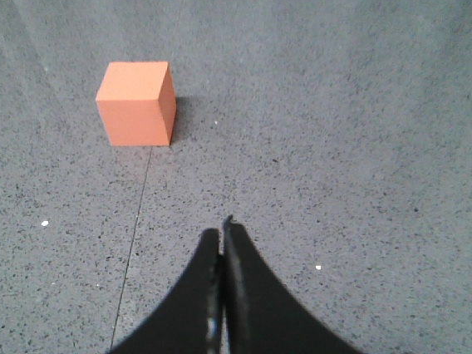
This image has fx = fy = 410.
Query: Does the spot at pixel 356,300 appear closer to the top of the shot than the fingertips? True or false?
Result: false
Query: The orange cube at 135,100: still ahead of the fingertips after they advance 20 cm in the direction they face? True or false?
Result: true
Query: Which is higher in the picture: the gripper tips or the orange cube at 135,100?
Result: the orange cube at 135,100
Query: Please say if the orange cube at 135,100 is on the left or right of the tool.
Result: left
